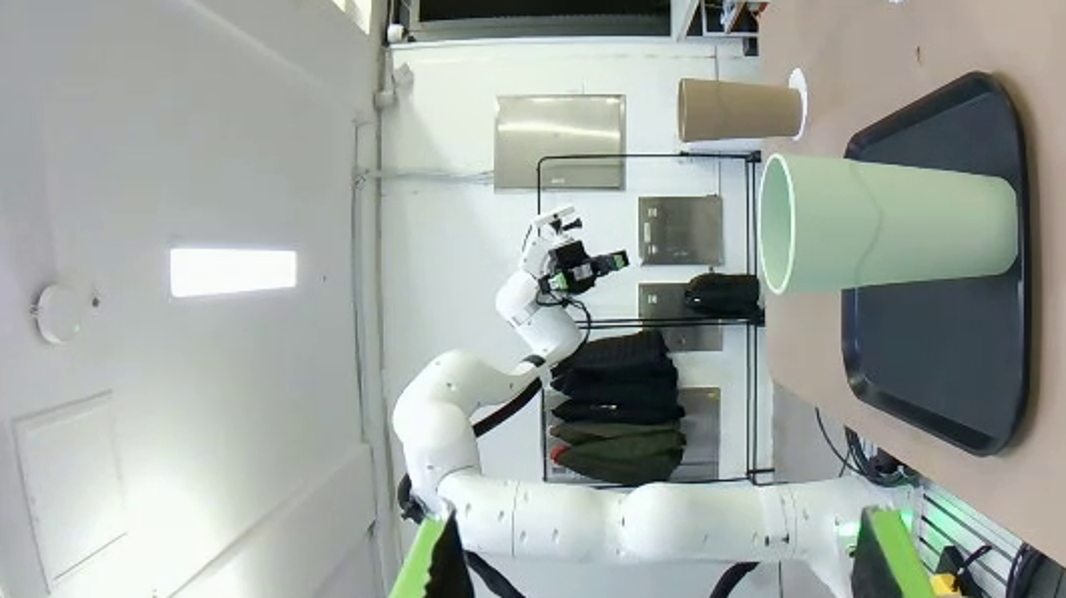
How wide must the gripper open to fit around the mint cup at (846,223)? Roughly 2.8 inches
